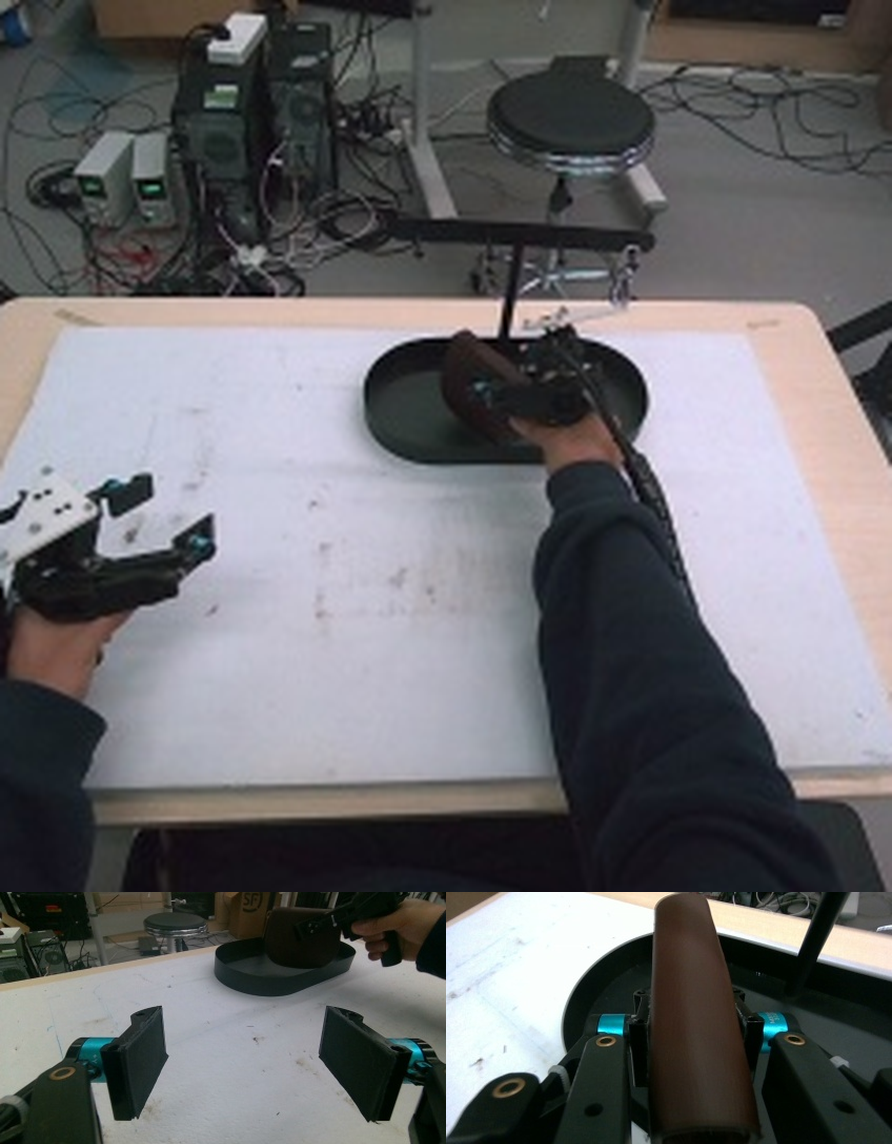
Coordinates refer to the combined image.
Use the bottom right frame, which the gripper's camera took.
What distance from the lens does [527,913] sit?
1.140 feet

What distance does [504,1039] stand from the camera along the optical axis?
0.20 m

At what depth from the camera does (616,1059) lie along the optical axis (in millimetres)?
67

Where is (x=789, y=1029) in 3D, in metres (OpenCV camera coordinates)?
(0.047, 0.005, 0.088)

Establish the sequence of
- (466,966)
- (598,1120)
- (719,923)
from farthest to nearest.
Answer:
(466,966), (719,923), (598,1120)

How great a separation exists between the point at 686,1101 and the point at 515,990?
25.1 centimetres

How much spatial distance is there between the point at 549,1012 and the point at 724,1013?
0.19 metres

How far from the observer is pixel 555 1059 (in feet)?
0.60

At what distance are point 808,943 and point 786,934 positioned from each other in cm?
9.2

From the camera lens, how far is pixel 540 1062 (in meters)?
0.18

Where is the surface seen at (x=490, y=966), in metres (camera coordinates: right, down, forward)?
(-0.218, -0.062, 0.278)

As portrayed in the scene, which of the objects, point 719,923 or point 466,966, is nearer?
point 719,923

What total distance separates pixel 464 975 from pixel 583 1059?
0.32 metres

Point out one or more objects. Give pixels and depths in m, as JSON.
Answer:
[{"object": "thin black post", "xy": [815, 939], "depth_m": 0.134}]

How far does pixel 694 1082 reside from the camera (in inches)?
2.55

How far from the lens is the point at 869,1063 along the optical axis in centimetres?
13.6

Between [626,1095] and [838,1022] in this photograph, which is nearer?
[626,1095]

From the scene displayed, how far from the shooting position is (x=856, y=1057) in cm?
14.0
